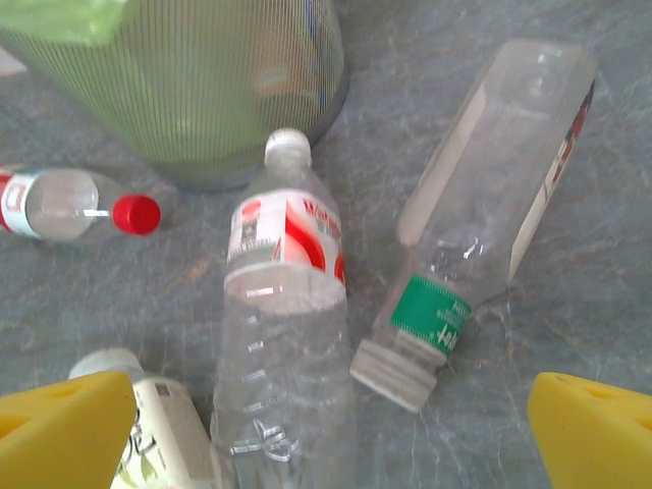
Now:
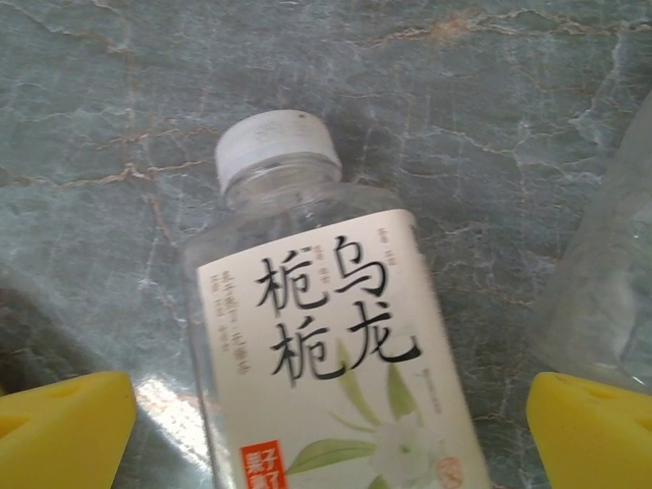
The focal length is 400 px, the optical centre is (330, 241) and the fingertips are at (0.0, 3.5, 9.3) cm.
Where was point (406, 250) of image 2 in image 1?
[148, 397]
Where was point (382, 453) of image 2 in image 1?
out of view
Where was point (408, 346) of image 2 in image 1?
[150, 441]
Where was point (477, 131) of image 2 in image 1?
[216, 317]
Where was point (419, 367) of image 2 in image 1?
[155, 449]
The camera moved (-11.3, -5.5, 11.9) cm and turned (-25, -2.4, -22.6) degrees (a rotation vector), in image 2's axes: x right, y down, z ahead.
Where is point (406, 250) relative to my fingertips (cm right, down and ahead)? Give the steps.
Same point in image 1: (148, 397)
Lens distortion: small
With the camera's turn undone = (148, 397) rotated by (25, 2.4, 22.6) degrees = (163, 145)
Disparity in x = 163 - 406 = -243 px
Pixels from centre = 163 - 330 = -167 px
Depth = (focal length · move right - pixels from centre · move ahead) / disparity = (400 · (-11.3) - (-167) · 11.9) / (-243) = (-4520 - (-1987.3)) / (-243) = -2532.7 / (-243) = 10.4 cm
Right of the camera = (x - centre x) · depth / focal length = (406 - 330) · 10.4 / 400 = 2.0 cm
Down from the camera = (y - centre y) · depth / focal length = (250 - 241) · 10.4 / 400 = 0.2 cm
From the fingertips = (right, down, depth) - fingertips = (2.0, 0.2, 10.4) - (0.0, 3.5, 9.3) = (2.0, -3.3, 1.1) cm
Between the fingers? no
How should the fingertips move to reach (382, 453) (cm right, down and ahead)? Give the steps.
Same point in image 1: out of view, so can't triangulate
Depth ≈ 9.0 cm
Right of the camera = (x - centre x) · depth / focal length = (382 - 330) · 9.0 / 400 = 1.2 cm
Down from the camera = (y - centre y) · depth / focal length = (453 - 241) · 9.0 / 400 = 4.8 cm
From the fingertips = (right, down, depth) - fingertips = (1.2, 4.8, 9.0) - (0.0, 3.5, 9.3) = (1.2, 1.3, -0.3) cm
Between the fingers? maybe
